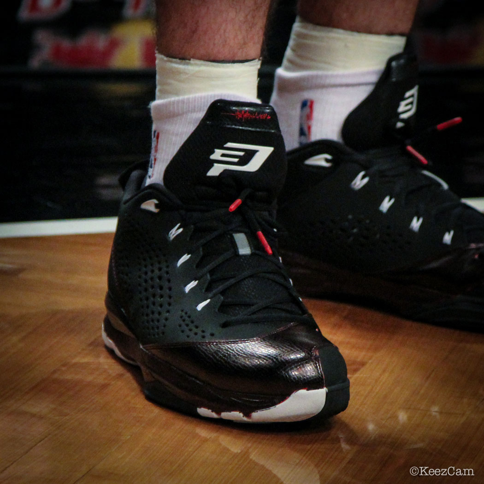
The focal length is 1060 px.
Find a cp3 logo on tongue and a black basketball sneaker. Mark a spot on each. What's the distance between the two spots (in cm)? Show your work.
Cp3 logo on tongue: at (237, 156), depth ≈ 78.5 cm
Black basketball sneaker: at (219, 282), depth ≈ 78.1 cm
Offset in the image plane ≈ 9.3 cm
Depth offset = 78.5 - 78.1 = 0.4 cm
Total distance = √(offset in the image plane² + depth offset²) = √(9.3² + 0.4²) = 9.3 cm
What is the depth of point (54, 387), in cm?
79.3
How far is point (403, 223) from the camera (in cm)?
93.2
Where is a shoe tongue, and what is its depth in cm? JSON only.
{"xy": [230, 155], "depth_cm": 78.5}
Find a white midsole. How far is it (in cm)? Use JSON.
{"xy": [272, 414], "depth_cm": 72.8}
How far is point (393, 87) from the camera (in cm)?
95.2
